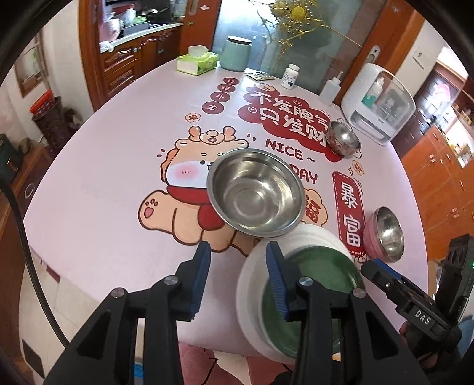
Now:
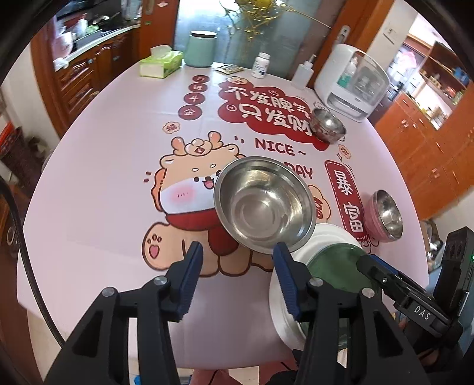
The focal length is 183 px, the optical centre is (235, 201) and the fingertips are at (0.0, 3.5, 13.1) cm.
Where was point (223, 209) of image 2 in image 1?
[214, 189]
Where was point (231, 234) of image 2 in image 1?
[218, 213]
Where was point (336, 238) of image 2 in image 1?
[326, 243]
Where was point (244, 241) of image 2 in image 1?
[230, 222]
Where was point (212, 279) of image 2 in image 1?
[192, 248]
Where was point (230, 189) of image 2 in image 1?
[226, 174]
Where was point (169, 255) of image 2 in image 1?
[160, 218]
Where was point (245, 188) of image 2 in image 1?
[242, 176]
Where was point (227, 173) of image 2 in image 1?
[225, 159]
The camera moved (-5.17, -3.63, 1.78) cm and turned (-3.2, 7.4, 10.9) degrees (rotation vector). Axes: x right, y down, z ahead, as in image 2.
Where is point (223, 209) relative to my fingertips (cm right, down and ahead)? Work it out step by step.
In image 1: (214, 189)
Lens distortion: small
Corrected for the turn = (214, 189) rotated by (3.2, -7.4, -10.9) degrees = (187, 185)
Parallax in x = 187 − 223 = -36 px
Pixels from centre = 187 − 235 = -48 px
Depth = (focal length × move right − pixels from centre × move ahead) / parallax = (183 × (-5.17) − (-48) × 1.78) / (-36) = (-946.11 − (-85.44)) / (-36) = -860.67 / (-36) = 23.9 cm
Right of the camera = (x − centre x) × depth / focal length = (223 − 235) × 23.9 / 183 = -1.6 cm
Down from the camera = (y − centre y) × depth / focal length = (209 − 201) × 23.9 / 183 = 1.0 cm
From the fingertips = (right, down, depth) − fingertips = (-1.6, 1.0, 23.9) − (0.0, 3.5, 13.1) = (-1.6, -2.5, 10.8) cm
If I closed now, would that point be between the fingertips? no
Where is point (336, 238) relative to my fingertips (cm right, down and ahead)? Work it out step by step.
In image 1: (326, 243)
Lens distortion: too large to triangulate
Depth ≈ 28.5 cm
Right of the camera ≈ 17.9 cm
Down from the camera ≈ 6.7 cm
From the fingertips = (right, down, depth) − fingertips = (17.9, 6.7, 28.5) − (0.0, 3.5, 13.1) = (17.9, 3.2, 15.4) cm
If I closed now, would that point be between the fingertips? no
